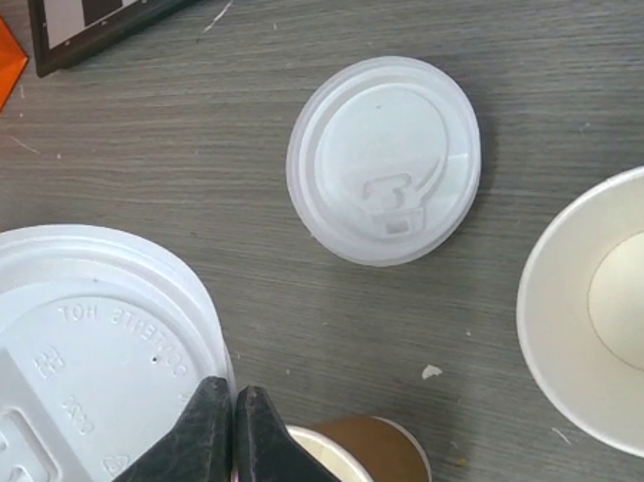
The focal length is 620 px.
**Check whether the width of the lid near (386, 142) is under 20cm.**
Yes.

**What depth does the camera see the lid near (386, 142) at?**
Close to 29cm.

